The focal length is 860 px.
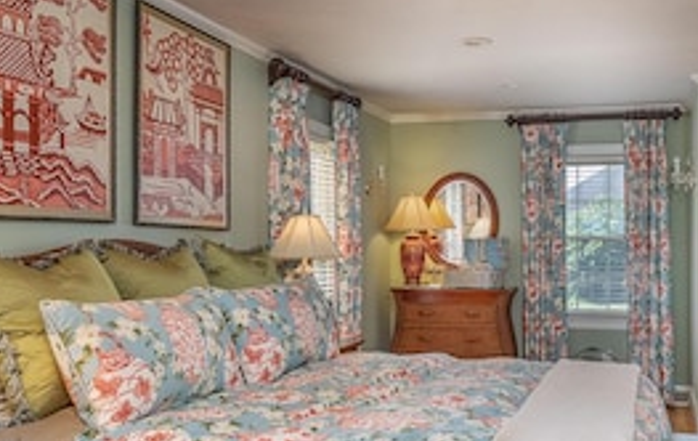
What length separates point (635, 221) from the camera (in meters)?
6.60

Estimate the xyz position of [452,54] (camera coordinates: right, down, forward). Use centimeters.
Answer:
(61, -94, 505)

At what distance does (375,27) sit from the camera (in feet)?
14.8

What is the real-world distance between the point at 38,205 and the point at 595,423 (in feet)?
7.03

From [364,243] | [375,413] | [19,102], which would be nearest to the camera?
[375,413]

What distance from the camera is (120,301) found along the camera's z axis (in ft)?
9.69

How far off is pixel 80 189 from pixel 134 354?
1.13 meters

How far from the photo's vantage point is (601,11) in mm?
4177

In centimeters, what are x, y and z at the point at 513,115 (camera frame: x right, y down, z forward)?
(133, -82, 692)

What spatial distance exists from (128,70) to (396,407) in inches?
81.9

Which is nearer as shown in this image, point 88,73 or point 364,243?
point 88,73

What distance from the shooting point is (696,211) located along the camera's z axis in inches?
228

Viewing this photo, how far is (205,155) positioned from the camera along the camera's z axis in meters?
4.35

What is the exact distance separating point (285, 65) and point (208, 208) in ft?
3.56

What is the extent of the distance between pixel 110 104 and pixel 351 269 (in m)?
2.47

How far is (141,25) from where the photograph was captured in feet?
12.8

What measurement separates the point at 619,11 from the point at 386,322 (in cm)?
345

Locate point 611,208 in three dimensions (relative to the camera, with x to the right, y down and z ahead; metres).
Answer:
(2.15, -0.09, 6.89)

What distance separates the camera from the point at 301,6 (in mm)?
4152

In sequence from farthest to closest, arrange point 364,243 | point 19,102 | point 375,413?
point 364,243
point 19,102
point 375,413

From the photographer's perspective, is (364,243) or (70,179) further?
(364,243)

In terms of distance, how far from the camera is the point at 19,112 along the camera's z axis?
10.4 ft
